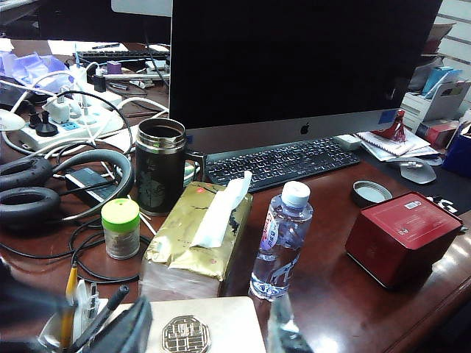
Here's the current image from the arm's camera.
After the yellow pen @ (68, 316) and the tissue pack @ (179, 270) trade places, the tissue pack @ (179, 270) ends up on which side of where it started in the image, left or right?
Left.
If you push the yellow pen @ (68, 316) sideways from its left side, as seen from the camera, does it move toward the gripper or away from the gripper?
Toward the gripper.
